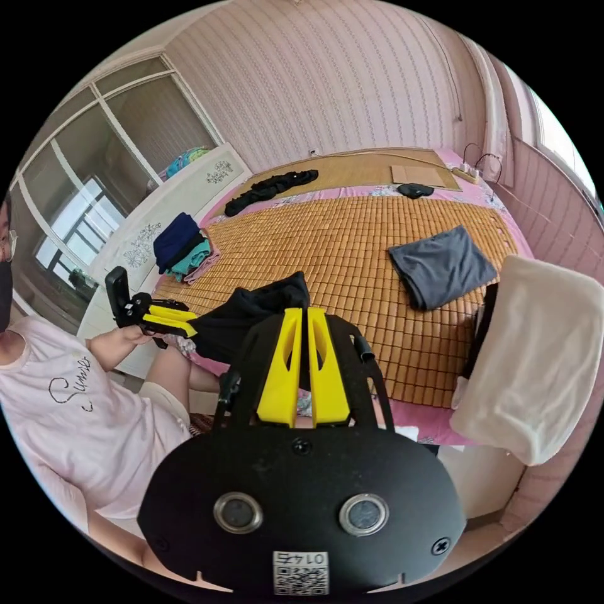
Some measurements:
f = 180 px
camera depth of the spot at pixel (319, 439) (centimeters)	5
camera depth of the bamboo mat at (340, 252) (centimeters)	66
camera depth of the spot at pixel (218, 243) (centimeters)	114
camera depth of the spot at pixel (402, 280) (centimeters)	49
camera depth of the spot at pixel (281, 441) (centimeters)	5
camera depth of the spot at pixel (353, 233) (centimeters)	69
